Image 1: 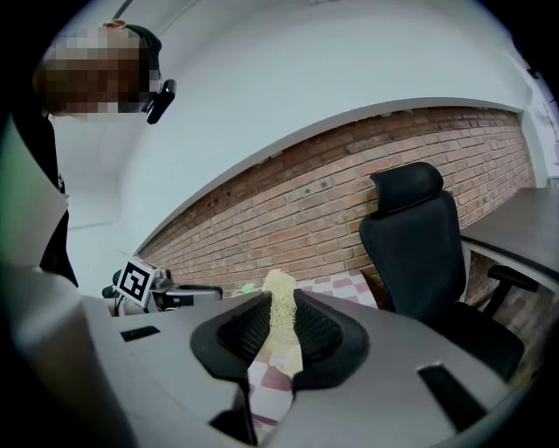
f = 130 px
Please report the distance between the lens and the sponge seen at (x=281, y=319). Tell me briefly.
Around 0.10 metres.
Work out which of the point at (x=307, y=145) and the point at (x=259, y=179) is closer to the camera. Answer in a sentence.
The point at (x=307, y=145) is nearer.
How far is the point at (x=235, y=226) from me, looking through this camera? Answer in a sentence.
Its depth is about 0.82 metres.
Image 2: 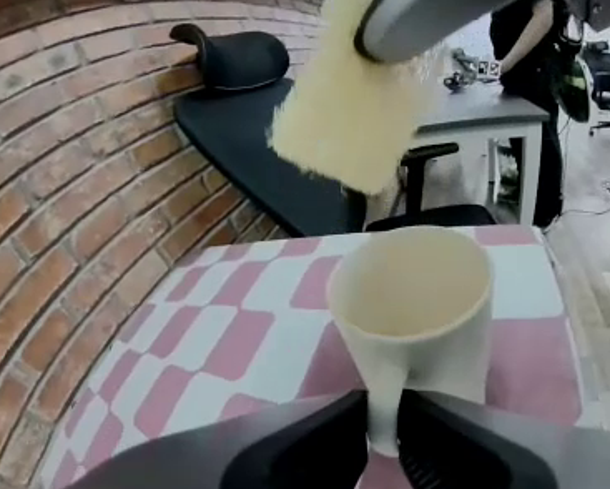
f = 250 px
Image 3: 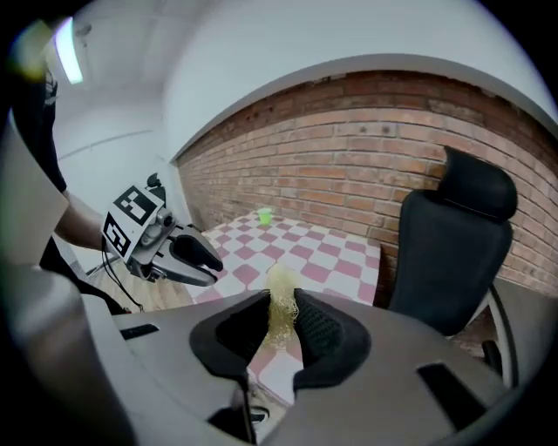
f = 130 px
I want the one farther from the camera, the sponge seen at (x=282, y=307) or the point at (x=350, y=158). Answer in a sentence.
It would be the point at (x=350, y=158).
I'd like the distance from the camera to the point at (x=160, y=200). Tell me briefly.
0.17 metres, roughly.
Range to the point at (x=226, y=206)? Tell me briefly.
About 1.26 metres.
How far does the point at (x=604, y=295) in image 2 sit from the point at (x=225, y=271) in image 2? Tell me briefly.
approx 1.55 metres
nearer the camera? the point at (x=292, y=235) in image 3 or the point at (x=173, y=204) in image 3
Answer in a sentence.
I'd say the point at (x=292, y=235) in image 3.
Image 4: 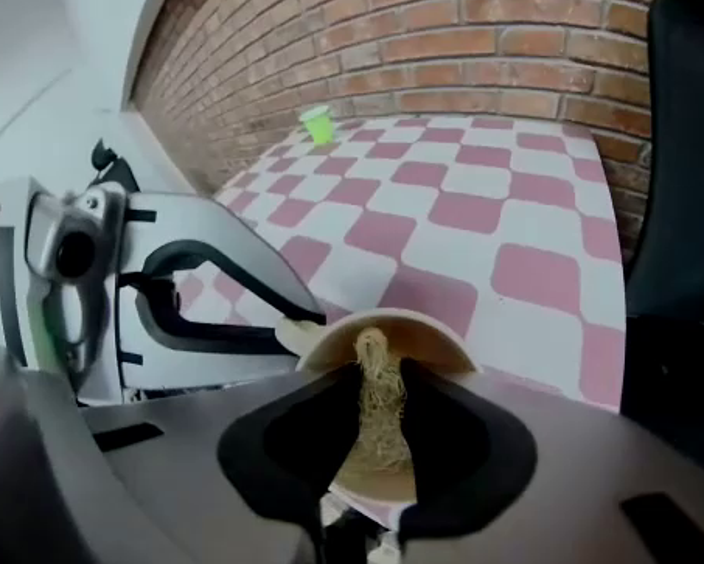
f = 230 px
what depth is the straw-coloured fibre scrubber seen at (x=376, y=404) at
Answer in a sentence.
The depth is 0.11 metres.
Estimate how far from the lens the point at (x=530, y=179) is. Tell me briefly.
0.25 metres or so.
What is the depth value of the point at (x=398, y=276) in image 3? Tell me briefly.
0.31 metres.
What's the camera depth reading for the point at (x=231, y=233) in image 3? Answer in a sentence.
I'd estimate 0.68 metres.
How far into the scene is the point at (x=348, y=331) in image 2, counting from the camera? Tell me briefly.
Roughly 0.11 metres.
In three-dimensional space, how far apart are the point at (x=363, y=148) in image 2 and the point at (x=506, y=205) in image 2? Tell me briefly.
About 1.80 metres.
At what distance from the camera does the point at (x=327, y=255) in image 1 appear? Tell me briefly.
0.65 metres or so.
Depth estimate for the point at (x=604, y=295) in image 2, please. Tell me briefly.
Estimated at 0.63 metres.
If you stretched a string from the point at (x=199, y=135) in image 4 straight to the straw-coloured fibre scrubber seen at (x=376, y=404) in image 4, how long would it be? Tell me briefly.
Roughly 1.79 metres.
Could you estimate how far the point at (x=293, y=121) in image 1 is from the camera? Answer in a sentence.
I'd say 0.48 metres.
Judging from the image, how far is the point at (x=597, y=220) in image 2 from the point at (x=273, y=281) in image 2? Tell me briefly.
~2.03 metres
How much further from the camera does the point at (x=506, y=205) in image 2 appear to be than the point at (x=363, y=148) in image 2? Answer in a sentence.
The point at (x=506, y=205) in image 2 is 1.21 metres farther back.
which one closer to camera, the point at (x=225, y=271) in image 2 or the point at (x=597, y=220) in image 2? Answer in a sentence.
It looks like the point at (x=225, y=271) in image 2 is nearer.
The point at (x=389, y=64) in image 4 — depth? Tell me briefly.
Roughly 0.38 metres.
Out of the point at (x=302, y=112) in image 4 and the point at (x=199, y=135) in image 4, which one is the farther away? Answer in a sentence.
The farther one is the point at (x=199, y=135) in image 4.
